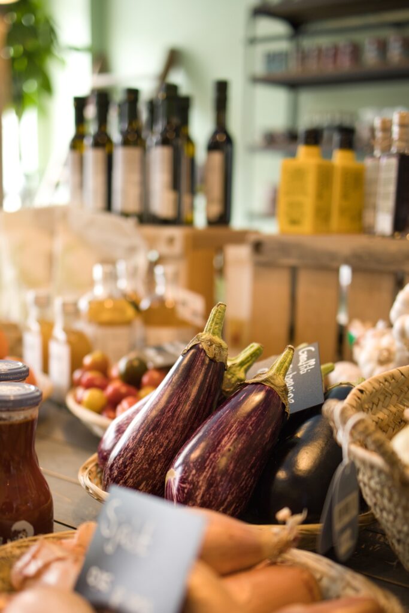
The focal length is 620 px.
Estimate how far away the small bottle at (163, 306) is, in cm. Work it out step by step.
Endpoints: (159, 264), (171, 342)
Physical span ≈ 17.3 cm
Apparent span = √((171 − 159)² + (342 − 264)²) = 79 px
Depth = focal length × physical span ÷ apparent span = 620 × 17.3 ÷ 79 = 135.8 cm
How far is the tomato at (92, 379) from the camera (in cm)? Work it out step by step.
Endpoints: (80, 379), (108, 380)
Physical span ≈ 5.1 cm
Apparent span = √((108 − 80)² + (380 − 379)²) = 28 px
Depth = focal length × physical span ÷ apparent span = 620 × 5.1 ÷ 28 = 112.9 cm
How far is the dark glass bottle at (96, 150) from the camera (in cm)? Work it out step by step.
Endpoints: (100, 89), (96, 211)
Physical span ≈ 35.6 cm
Apparent span = √((100 − 96)² + (211 − 89)²) = 122 px
Depth = focal length × physical span ÷ apparent span = 620 × 35.6 ÷ 122 = 180.9 cm
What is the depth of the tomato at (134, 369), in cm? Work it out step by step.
Endpoints: (136, 353), (136, 388)
Physical span ≈ 6.1 cm
Apparent span = 388 − 353 = 35 px
Depth = focal length × physical span ÷ apparent span = 620 × 6.1 ÷ 35 = 108.1 cm
